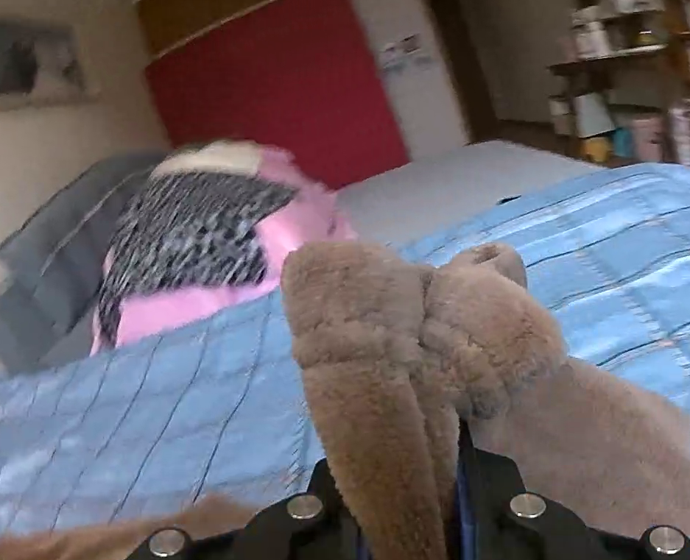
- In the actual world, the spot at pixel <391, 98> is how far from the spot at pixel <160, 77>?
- The segment joining the spot at pixel <391, 98> and the spot at pixel <160, 77> has a length of 2.04 metres.
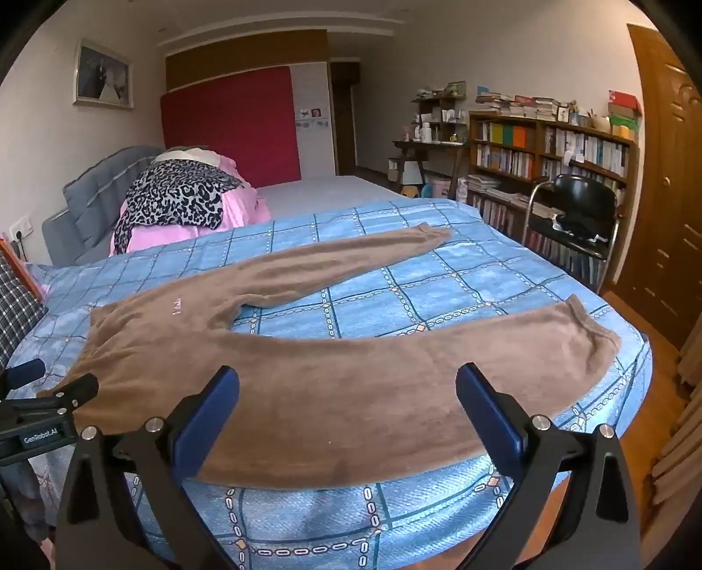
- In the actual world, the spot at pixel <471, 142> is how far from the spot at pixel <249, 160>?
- The segment joining the spot at pixel <471, 142> and the spot at pixel <249, 160> has a length of 2.71 metres.
